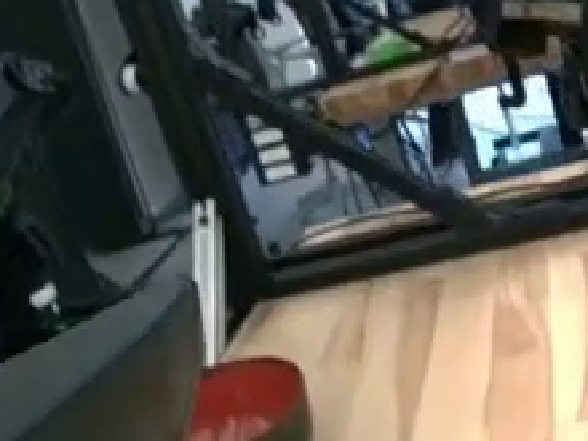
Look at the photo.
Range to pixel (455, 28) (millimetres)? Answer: 1924 mm.
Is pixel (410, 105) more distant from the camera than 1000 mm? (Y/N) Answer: Y.
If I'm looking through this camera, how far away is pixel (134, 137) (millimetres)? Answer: 3684 mm.
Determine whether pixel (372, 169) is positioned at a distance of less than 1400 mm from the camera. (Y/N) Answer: Y.
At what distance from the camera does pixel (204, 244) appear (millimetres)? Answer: 785 mm.
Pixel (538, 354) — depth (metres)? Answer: 0.56 m.
